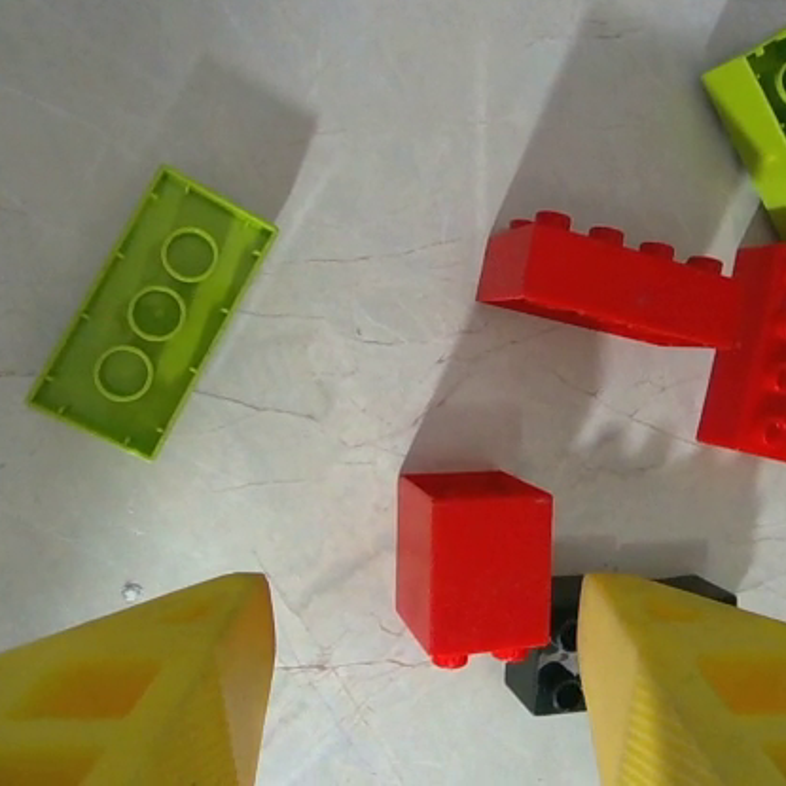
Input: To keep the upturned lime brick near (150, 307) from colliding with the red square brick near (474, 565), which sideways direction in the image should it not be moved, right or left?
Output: right
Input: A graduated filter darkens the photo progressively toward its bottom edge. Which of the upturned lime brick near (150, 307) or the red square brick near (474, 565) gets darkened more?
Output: the red square brick
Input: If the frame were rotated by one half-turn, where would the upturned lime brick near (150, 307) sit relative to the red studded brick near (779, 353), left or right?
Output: right
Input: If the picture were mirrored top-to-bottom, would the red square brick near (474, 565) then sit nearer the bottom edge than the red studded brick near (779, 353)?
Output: no
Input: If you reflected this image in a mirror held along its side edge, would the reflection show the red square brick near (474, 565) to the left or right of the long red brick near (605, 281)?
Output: right
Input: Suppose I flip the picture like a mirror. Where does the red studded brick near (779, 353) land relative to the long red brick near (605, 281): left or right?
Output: left
